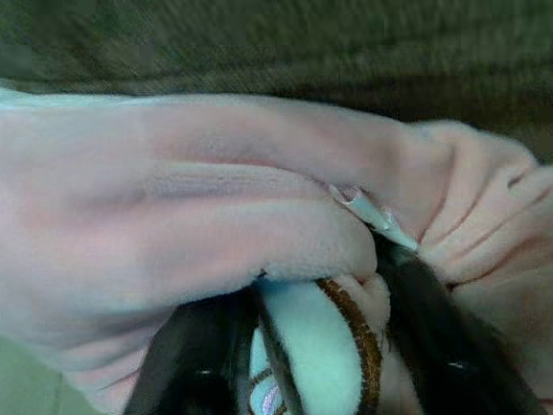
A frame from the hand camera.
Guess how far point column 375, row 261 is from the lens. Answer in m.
About 0.074 m
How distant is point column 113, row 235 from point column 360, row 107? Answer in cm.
About 5.6 cm
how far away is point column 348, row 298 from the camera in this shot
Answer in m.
About 0.066 m
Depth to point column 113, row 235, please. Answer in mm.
About 67 mm
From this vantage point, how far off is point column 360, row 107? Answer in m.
About 0.084 m
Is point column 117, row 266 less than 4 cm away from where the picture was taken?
No
